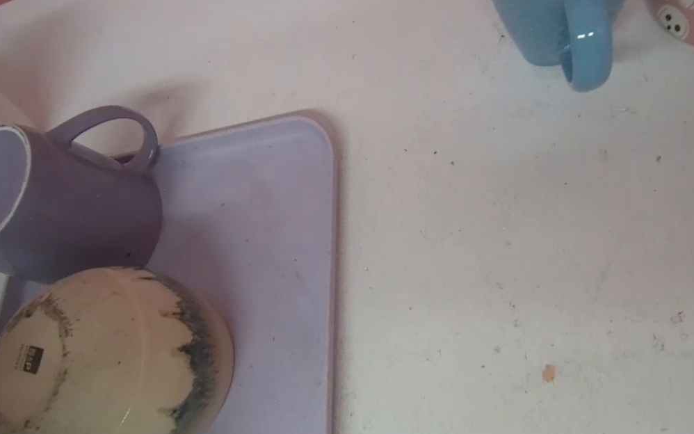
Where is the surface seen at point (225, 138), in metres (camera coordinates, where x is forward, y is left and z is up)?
(0.340, 0.082, 0.051)

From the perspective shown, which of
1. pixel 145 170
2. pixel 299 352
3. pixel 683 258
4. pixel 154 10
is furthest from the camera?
pixel 154 10

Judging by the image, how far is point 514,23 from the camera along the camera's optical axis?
231mm

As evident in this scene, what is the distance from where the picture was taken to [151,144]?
0.348 meters

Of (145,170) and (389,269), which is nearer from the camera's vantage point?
(389,269)

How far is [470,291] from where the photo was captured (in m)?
0.243

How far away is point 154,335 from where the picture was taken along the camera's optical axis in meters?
0.237

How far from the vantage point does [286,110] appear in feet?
1.101

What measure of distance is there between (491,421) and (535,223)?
0.317 feet

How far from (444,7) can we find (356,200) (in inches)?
5.32

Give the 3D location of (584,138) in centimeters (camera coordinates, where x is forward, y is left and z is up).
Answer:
(24.0, -12.9, 4.0)

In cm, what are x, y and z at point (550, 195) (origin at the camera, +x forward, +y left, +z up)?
(23.9, -10.9, 1.0)

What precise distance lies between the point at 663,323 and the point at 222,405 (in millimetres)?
241

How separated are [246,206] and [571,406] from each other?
8.82 inches

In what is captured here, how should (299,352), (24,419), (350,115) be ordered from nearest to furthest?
(24,419), (299,352), (350,115)

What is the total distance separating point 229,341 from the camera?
0.925 ft

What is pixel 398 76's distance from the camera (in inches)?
11.96

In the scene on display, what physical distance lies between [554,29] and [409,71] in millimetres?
104

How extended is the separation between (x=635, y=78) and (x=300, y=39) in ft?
0.742

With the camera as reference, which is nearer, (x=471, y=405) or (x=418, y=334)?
(x=471, y=405)

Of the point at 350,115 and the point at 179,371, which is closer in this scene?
the point at 179,371

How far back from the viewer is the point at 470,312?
239 millimetres

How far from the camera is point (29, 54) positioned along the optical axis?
0.495 metres
